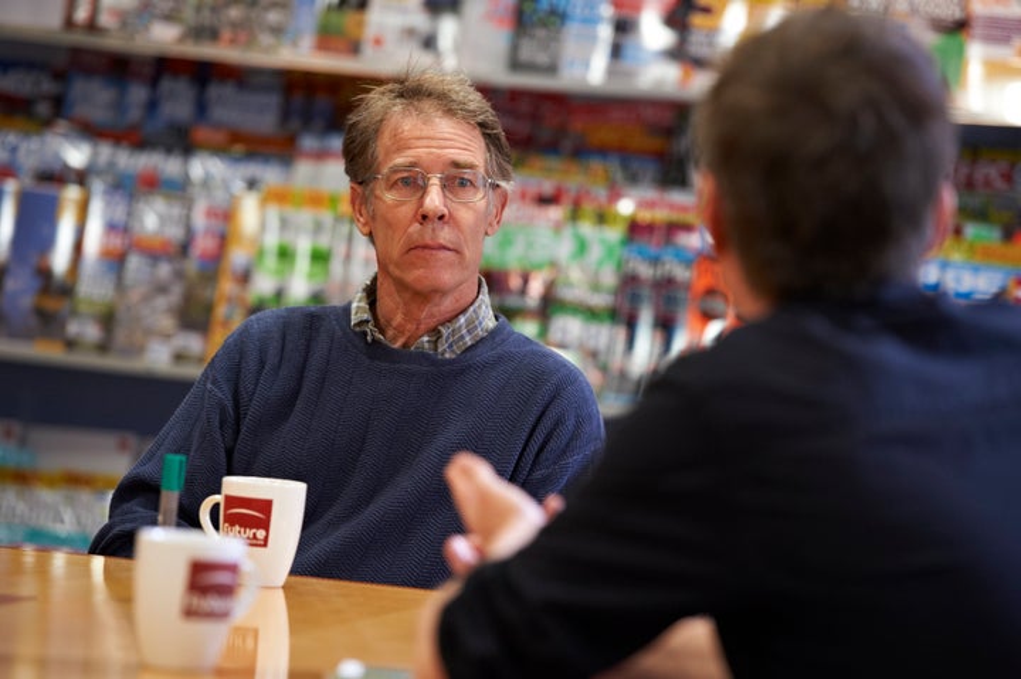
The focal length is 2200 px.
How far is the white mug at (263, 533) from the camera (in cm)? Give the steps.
Opposite edges: (262, 477), (263, 587)
Actual span across the view ~ 10.2 cm
Span in pixels = sqrt((263 - 262)**2 + (587 - 477)**2) = 110 px
Depth = focal length * actual span / span in pixels = 2200 * 10.2 / 110 = 204.0 cm
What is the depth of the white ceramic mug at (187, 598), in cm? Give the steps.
Opposite edges: (195, 530), (195, 670)
Actual span across the view ~ 10.7 cm
Span in pixels = 670 - 530 = 140 px
Depth = focal length * actual span / span in pixels = 2200 * 10.7 / 140 = 168.1 cm
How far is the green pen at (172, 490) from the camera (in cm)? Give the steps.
Opposite edges: (175, 453), (168, 527)
Actual span across the view ~ 6.8 cm
Span in pixels = sqrt((175 - 168)**2 + (527 - 453)**2) = 74 px
Depth = focal length * actual span / span in pixels = 2200 * 6.8 / 74 = 202.2 cm
